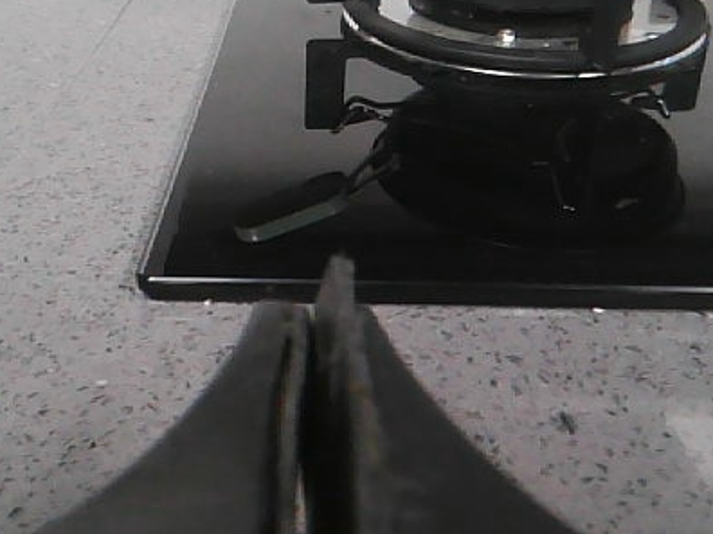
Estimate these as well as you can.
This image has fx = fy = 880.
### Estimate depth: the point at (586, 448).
8.1 inches.

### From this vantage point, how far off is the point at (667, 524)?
7.4 inches.

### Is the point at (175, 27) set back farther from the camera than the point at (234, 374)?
Yes.

